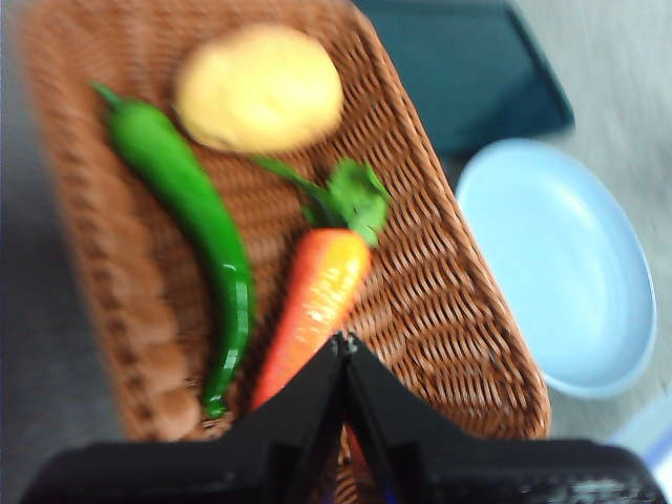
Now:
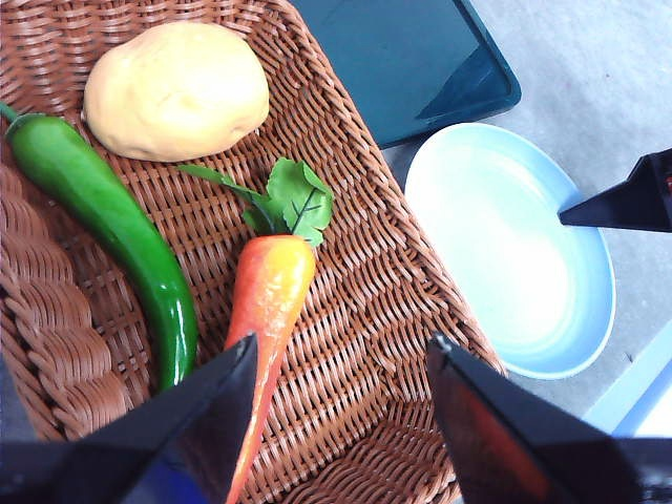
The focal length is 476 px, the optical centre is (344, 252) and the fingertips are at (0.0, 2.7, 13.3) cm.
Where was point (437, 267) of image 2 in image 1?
[484, 274]
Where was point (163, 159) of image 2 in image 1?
[240, 150]
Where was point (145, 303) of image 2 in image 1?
[212, 281]
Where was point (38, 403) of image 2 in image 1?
[116, 358]
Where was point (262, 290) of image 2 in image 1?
[318, 279]
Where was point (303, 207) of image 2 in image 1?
[361, 206]
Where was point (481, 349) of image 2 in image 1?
[522, 357]
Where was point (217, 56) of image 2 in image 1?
[299, 58]
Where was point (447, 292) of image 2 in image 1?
[493, 299]
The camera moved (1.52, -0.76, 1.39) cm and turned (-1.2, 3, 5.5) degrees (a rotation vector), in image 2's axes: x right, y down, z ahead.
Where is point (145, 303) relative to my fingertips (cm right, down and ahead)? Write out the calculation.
Match in image 1: (212, 281)
Lens distortion: small
Corrected for the turn = (212, 281) rotated by (1.2, -3, -5.5) degrees = (188, 285)
Disparity in x = 188 - 145 = 43 px
Pixels from centre = 188 - 344 = -156 px
Depth = (focal length * move right - pixels from centre * move ahead) / disparity = (476 * 1.52 - (-156) * 1.39) / 43 = (723.52 - (-216.84)) / 43 = 940.36 / 43 = 21.9 cm
Right of the camera = (x - centre x) * depth / focal length = (145 - 344) * 21.9 / 476 = -9.2 cm
Down from the camera = (y - centre y) * depth / focal length = (303 - 252) * 21.9 / 476 = 2.3 cm
Offset = (right, down, depth) - fingertips = (-9.2, 2.3, 21.9) - (0.0, 2.7, 13.3) = (-9.2, -0.4, 8.6) cm
Between the fingers? no
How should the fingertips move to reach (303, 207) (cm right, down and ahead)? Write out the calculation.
Match in image 1: (361, 206)
Lens distortion: small
Corrected for the turn = (361, 206) rotated by (1.2, -3, -5.5) degrees = (331, 196)
Disparity in x = 331 - 303 = 28 px
Pixels from centre = 331 - 344 = -13 px
Depth = (focal length * move right - pixels from centre * move ahead) / disparity = (476 * 1.52 - (-13) * 1.39) / 28 = (723.52 - (-18.07)) / 28 = 741.59 / 28 = 26.5 cm
Right of the camera = (x - centre x) * depth / focal length = (303 - 344) * 26.5 / 476 = -2.3 cm
Down from the camera = (y - centre y) * depth / focal length = (207 - 252) * 26.5 / 476 = -2.5 cm
Offset = (right, down, depth) - fingertips = (-2.3, -2.5, 26.5) - (0.0, 2.7, 13.3) = (-2.3, -5.2, 13.2) cm
Between the fingers? no
